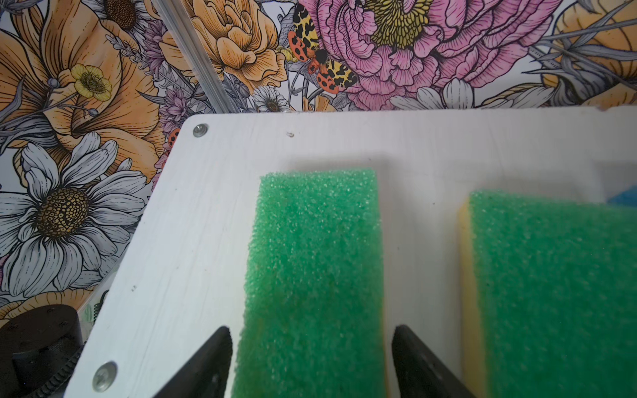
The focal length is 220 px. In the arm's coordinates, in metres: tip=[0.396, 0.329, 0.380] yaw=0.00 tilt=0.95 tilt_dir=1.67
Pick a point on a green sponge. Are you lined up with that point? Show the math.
Green sponge: pixel (310, 343)
Spot straight below the gripper: (309, 338)
Offset right in the picture ≈ 0.001 m
Offset up in the picture ≈ -0.001 m
Picture right, in the arm's axes = (cos(yaw), sin(yaw)) = (cos(0.00), sin(0.00)) = (1.000, 0.000)
Picture up, in the arm's axes = (-sin(yaw), cos(yaw)) = (0.000, 1.000)
Move = offset right × picture right + offset up × picture up = 0.001 × (1.000, 0.000) + (-0.001) × (0.000, 1.000) = (0.001, -0.001) m
Goal = tip + move = (0.396, 0.329) + (0.001, -0.001) = (0.397, 0.328) m
Length of the move = √(0.001² + (-0.001)²) = 0.001 m
Lined up (within 0.02 m)? 0.001 < 0.02, so yes
